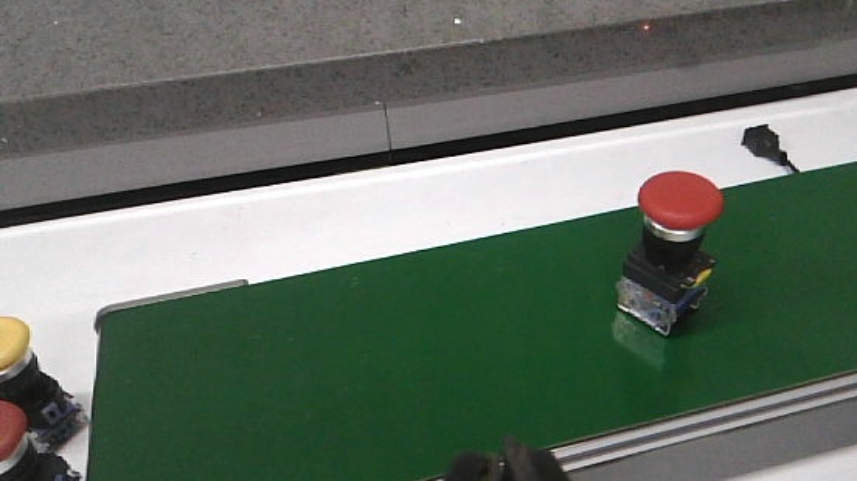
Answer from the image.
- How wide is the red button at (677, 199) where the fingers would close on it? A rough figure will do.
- 4 cm.
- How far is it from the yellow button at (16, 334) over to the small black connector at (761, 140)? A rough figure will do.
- 53 cm.
